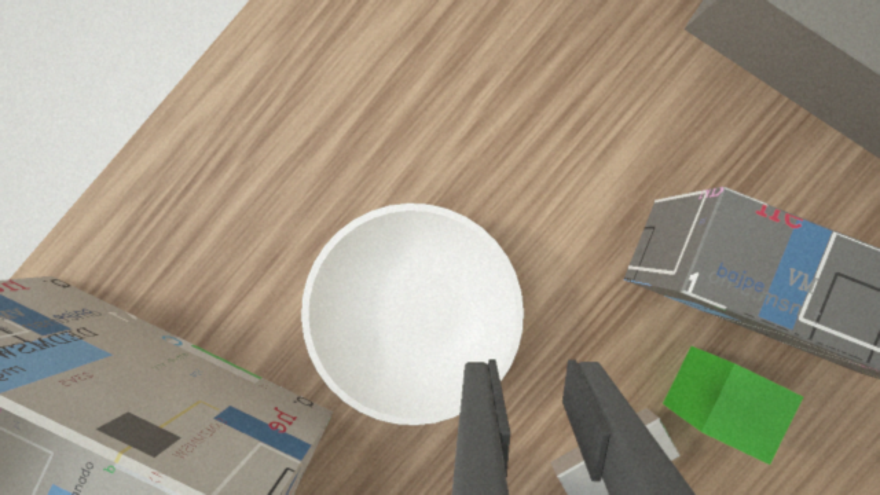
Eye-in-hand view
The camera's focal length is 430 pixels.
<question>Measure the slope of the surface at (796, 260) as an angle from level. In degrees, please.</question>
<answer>0</answer>
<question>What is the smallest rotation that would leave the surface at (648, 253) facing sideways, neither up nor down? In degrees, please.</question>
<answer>0</answer>
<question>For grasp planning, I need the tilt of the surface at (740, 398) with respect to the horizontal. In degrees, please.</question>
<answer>0</answer>
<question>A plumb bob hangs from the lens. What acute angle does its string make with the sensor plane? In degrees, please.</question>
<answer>89</answer>
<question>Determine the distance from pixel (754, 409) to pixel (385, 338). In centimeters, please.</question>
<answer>16</answer>
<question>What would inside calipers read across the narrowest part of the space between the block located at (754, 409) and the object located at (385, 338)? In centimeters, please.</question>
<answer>8</answer>
